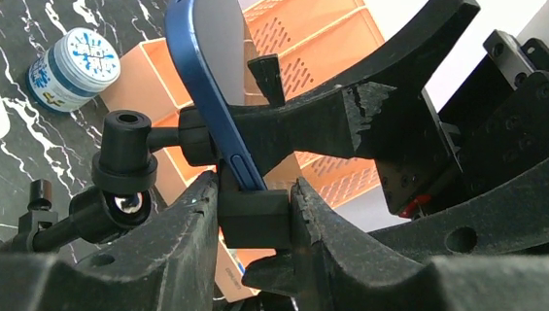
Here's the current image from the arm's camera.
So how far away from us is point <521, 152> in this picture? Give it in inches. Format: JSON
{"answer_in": 6.0}
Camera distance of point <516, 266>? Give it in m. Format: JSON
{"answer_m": 0.034}
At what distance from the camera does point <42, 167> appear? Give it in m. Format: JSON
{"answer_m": 0.397}
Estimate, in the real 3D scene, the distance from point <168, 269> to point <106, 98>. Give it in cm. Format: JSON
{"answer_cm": 47.1}
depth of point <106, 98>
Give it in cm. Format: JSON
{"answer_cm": 49.2}
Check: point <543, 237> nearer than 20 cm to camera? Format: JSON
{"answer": true}
